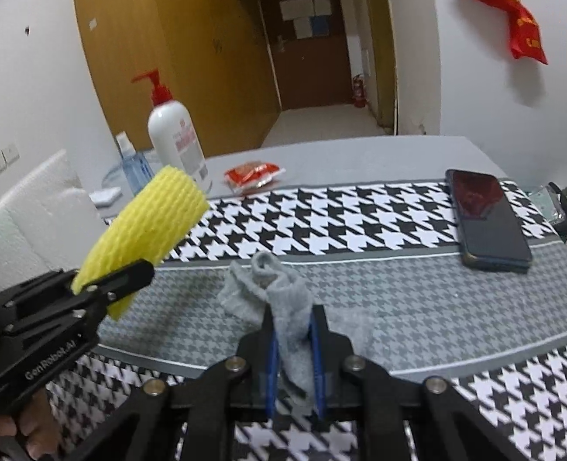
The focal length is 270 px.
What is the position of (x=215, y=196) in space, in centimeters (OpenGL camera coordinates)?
(-9.7, 4.9, -37.3)

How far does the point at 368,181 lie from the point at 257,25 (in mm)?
3386

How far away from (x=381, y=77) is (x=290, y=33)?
1588 mm

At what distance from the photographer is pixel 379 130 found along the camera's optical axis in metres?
2.46

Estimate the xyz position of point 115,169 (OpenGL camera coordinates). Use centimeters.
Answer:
(-106.6, 39.6, -142.5)

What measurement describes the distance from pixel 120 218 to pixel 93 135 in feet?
5.24

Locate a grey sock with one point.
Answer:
(280, 295)

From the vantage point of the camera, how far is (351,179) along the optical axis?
337 mm

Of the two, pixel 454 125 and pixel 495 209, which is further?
pixel 454 125

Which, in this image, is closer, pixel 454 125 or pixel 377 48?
pixel 454 125

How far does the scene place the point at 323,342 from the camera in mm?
90

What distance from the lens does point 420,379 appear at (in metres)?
0.14

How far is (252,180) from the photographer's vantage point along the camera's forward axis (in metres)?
0.34

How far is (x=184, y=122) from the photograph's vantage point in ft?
1.06

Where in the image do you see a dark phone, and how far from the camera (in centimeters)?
(489, 217), 21.5 centimeters

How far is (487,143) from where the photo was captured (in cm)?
100.7

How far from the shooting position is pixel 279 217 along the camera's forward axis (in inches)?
11.83

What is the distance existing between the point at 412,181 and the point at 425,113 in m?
1.22

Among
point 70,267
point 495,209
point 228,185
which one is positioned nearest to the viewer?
point 70,267
